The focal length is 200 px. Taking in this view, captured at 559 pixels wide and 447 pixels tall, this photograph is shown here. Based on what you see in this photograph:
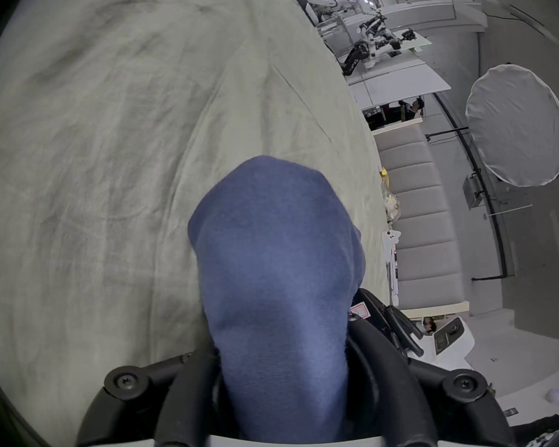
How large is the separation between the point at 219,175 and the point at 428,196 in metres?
1.15

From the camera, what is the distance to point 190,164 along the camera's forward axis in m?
0.09

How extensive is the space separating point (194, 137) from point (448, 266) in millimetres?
1100

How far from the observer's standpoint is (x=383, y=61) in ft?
8.43

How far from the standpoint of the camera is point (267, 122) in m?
0.15

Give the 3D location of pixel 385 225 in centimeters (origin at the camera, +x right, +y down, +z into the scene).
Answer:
(45.2, 1.2, 77.1)

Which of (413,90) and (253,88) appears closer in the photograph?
(253,88)

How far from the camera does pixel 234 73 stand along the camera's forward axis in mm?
118

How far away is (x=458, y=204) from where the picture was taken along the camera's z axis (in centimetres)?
465.1

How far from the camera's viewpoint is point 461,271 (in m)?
0.68

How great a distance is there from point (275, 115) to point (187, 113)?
0.09 metres

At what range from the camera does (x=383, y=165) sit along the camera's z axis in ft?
3.56

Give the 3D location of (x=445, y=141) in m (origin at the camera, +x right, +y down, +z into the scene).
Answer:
(6.239, -3.121, 5.348)

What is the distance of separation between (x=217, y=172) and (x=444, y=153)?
8.29 meters

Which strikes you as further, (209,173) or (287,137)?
(287,137)

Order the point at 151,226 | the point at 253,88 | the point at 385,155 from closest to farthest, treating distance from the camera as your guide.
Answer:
the point at 151,226
the point at 253,88
the point at 385,155

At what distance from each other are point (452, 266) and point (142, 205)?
1.12 meters

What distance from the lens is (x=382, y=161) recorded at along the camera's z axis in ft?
3.61

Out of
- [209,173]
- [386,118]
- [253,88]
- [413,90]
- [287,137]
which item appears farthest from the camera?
[386,118]

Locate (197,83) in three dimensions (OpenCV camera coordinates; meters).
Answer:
(-0.050, -0.081, 0.092)

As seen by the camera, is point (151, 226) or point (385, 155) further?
point (385, 155)

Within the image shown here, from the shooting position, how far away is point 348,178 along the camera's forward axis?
350 millimetres

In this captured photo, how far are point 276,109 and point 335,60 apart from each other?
3.033 ft
